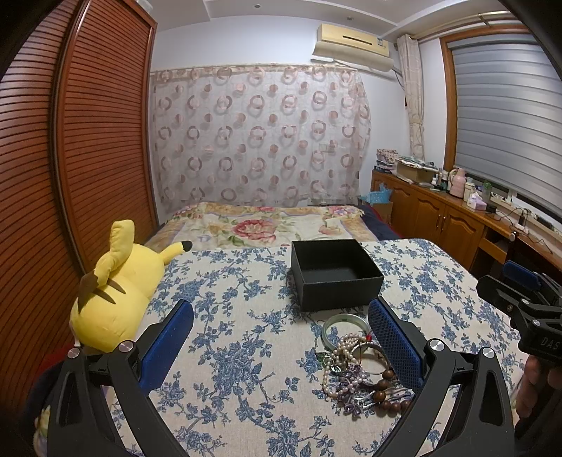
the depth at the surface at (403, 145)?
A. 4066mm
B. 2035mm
B
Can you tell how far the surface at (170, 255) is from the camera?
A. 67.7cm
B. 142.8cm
A
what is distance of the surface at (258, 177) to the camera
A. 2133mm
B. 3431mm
A
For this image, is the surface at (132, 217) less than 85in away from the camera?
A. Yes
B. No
A
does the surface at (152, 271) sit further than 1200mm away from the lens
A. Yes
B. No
B
